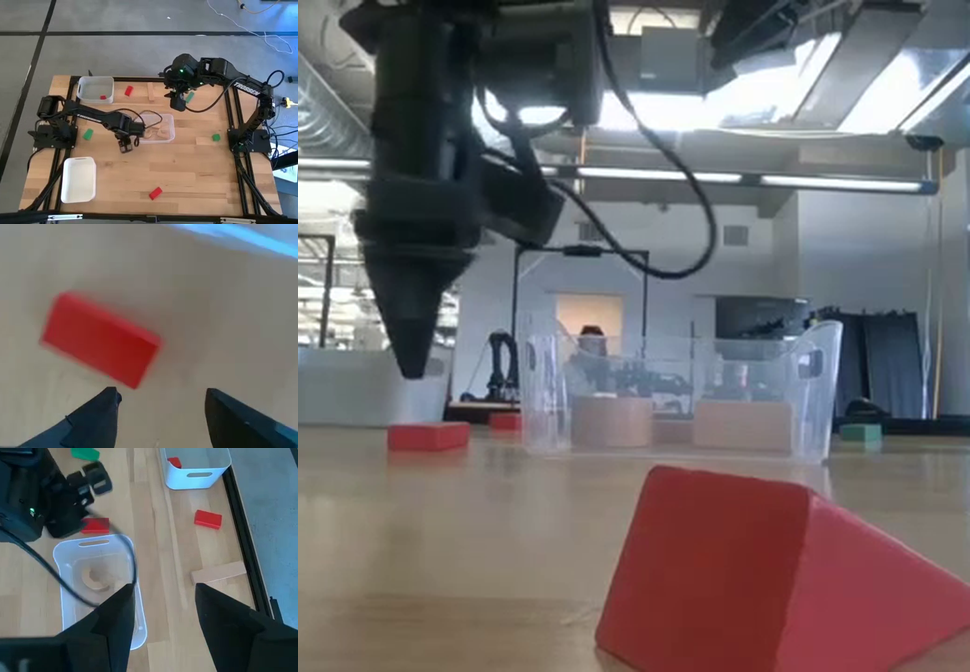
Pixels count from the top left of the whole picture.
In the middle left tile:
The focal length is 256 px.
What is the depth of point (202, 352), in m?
0.15
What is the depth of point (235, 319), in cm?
14.0
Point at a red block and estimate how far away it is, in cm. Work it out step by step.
Location: (101, 340)
Opposite edges: (49, 312), (149, 364)
Apparent span = sqrt((149 - 49)^2 + (364 - 312)^2) = 113 px
True span: about 6.1 cm
Depth = focal length * true span / apparent span = 256 * 6.1 / 113 = 13.8 cm
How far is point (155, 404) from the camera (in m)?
0.16
